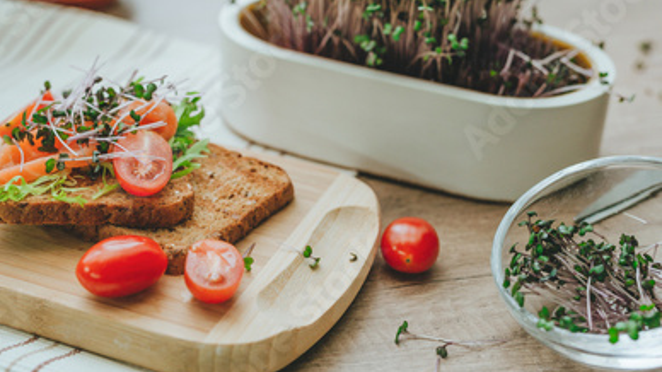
Straight-line distance, the white rectangular planter at <408, 118> to the slice of toast bread at <214, 205>: 0.117 m.
In this image, the depth of the slice of toast bread at <214, 205> is roughly 0.716 m.
The spot at pixel <171, 118> appears at a camera distance of 0.727 m.
The white rectangular planter is at a depth of 0.749 m.
The spot at pixel <338, 267> lies at roughly 0.692 m from the camera.
The distance between the lens and the spot at pixel <200, 253> is 0.665 m.
Judging by eye, the spot at pixel <48, 200> is 0.687 m from the camera.
The Euclidean distance from the spot at pixel <171, 118> to the spot at pixel <200, 253> measures 0.090 m.
